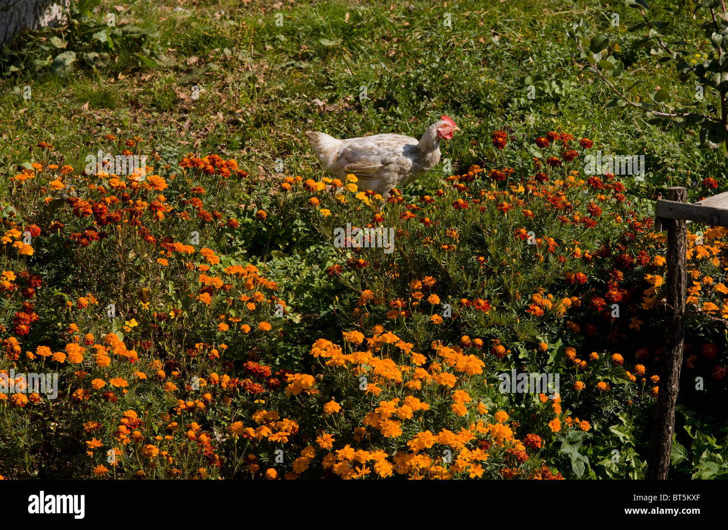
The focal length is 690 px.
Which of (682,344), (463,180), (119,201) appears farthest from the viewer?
(463,180)

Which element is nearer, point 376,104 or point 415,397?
point 415,397

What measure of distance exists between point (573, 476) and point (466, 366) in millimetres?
912

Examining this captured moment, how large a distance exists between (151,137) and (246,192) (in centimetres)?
123

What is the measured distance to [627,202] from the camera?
5.36 m

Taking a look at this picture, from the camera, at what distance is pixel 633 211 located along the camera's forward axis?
5.16m

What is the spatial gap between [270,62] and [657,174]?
425 cm

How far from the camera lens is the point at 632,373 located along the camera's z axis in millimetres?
4137

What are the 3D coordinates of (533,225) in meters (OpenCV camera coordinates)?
(1.15, -0.27, 4.69)

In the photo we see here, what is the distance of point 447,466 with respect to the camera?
10.2ft

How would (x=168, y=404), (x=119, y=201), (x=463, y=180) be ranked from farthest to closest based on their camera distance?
1. (x=463, y=180)
2. (x=119, y=201)
3. (x=168, y=404)

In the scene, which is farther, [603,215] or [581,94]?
[581,94]

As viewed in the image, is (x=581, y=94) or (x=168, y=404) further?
(x=581, y=94)

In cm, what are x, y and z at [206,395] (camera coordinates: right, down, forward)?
(-78, 65, 345)

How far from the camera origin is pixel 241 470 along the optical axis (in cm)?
347

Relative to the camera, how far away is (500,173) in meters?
4.88

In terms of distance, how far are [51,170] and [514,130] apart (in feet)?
13.2

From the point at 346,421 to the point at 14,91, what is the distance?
5.78m

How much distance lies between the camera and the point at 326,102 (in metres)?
7.39

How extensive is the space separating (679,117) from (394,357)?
1.97m

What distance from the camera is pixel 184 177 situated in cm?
521

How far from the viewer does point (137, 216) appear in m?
4.22

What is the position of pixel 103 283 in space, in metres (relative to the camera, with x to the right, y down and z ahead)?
(-1.62, 0.12, 4.32)
